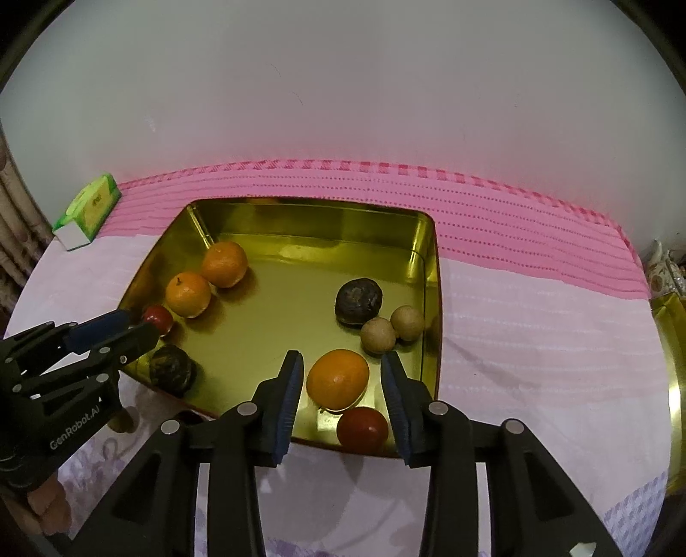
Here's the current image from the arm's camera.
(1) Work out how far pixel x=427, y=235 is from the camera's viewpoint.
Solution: Looks like 20.1cm.
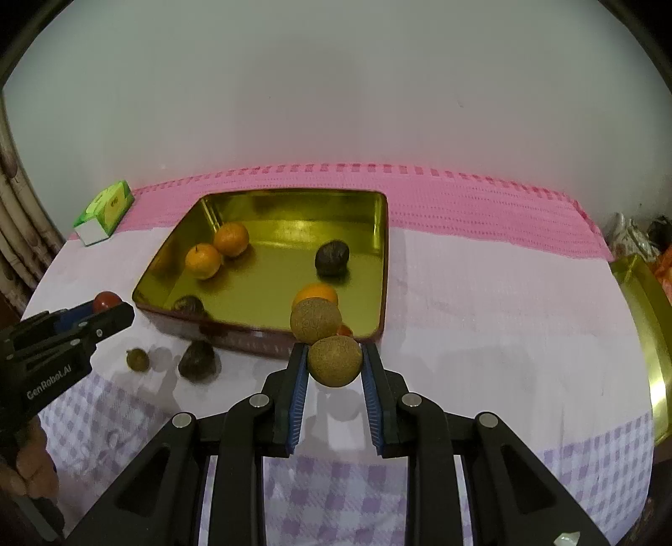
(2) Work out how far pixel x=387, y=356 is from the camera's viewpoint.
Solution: Looks like 20.4cm.
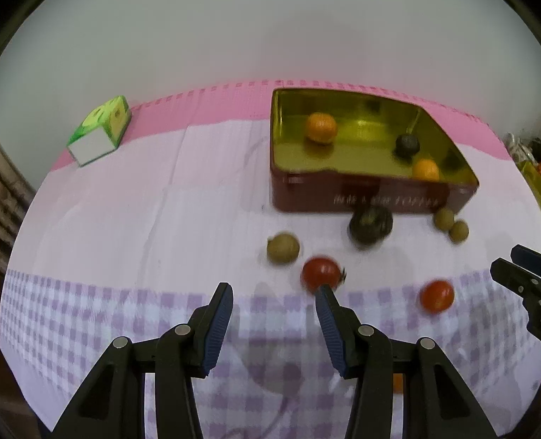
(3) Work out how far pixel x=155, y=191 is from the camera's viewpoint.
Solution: Looks like 22.9cm.
